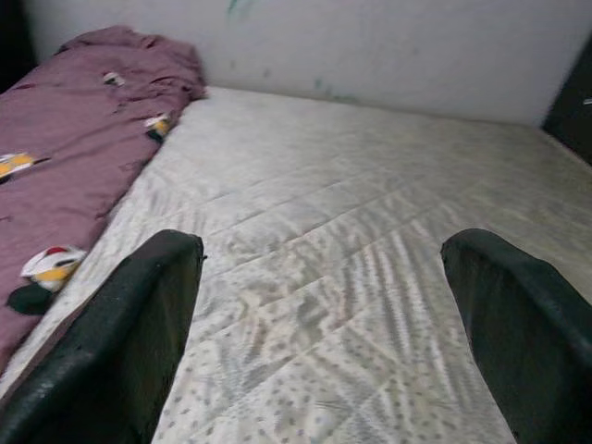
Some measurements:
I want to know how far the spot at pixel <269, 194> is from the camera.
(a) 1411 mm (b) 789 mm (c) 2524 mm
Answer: (b) 789 mm
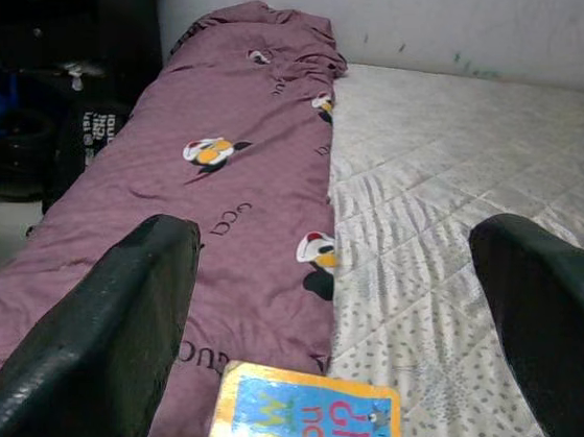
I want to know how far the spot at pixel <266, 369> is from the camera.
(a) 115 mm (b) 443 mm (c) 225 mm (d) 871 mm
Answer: (b) 443 mm
